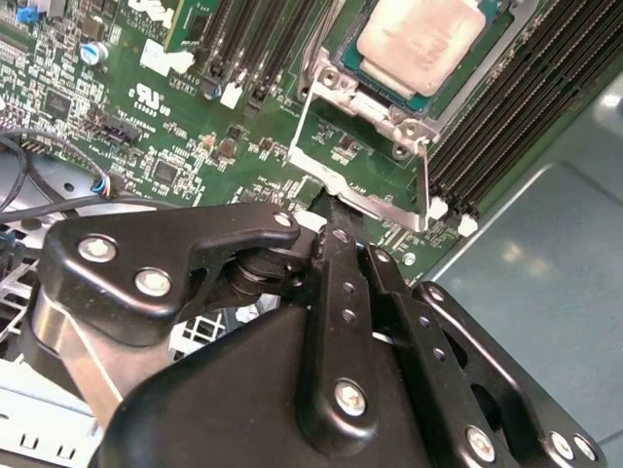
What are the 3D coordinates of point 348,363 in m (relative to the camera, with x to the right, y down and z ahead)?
(0.007, 0.023, 0.069)

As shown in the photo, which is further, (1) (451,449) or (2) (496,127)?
(2) (496,127)

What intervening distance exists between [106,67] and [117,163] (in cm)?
4.8

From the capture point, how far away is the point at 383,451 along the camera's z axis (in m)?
0.063

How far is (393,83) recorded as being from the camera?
173 millimetres

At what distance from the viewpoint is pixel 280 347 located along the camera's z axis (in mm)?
74

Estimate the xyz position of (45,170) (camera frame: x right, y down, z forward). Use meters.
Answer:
(-0.151, -0.035, 0.219)

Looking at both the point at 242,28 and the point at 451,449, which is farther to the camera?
the point at 242,28

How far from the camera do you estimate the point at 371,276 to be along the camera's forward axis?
0.116m

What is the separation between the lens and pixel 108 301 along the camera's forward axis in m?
0.063

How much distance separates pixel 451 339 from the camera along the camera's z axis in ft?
0.349

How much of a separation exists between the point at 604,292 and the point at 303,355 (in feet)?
0.641

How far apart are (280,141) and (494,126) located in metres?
0.105

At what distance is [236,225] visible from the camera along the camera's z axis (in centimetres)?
9.9

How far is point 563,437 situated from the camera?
82mm

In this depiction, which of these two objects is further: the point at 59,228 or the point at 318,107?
the point at 318,107

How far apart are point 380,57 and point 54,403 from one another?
8.71 inches

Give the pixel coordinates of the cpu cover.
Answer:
[384, 206]
